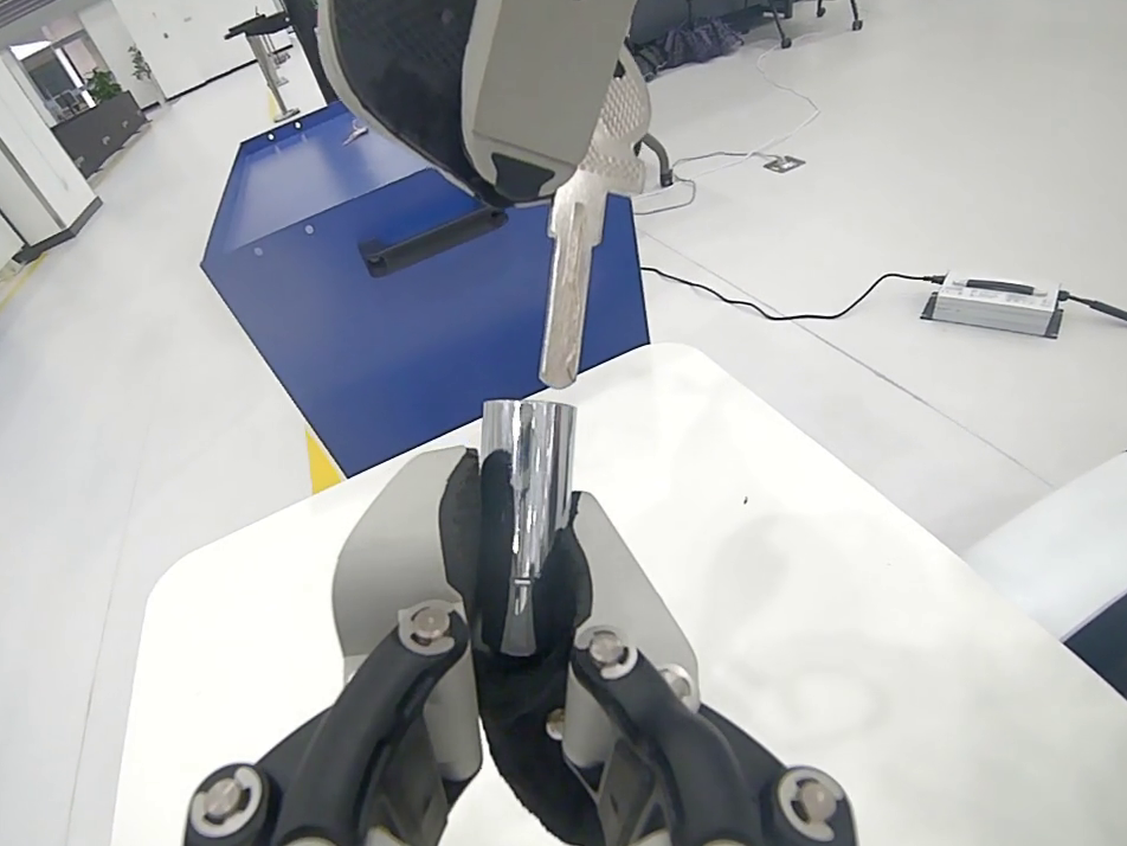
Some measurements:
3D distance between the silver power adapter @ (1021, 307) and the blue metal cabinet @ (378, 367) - 151.7 centimeters
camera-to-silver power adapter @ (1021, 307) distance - 126.9 centimeters
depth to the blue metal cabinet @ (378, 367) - 59.7 centimeters
